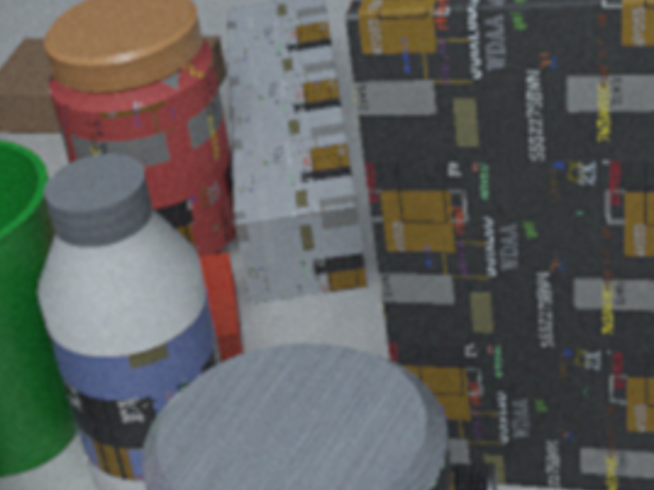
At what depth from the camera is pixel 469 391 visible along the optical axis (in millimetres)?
462

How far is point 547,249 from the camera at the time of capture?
426 mm

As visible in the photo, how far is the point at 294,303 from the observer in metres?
0.571

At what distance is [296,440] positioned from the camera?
0.329 metres

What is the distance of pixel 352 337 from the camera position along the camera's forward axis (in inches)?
21.66

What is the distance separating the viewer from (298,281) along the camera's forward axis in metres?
0.568

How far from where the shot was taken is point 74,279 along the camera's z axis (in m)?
0.444

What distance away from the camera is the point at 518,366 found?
452 millimetres

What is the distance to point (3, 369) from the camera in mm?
480
